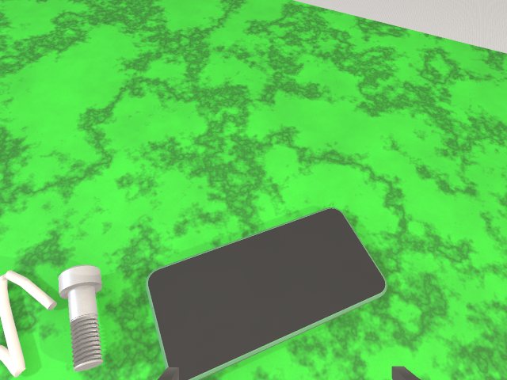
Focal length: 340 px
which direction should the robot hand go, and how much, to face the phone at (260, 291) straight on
0.8 centimetres left; 0.1 centimetres up.
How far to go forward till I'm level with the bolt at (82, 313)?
7.8 centimetres.
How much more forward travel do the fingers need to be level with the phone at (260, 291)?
10.3 centimetres.
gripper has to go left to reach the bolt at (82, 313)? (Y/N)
Y.
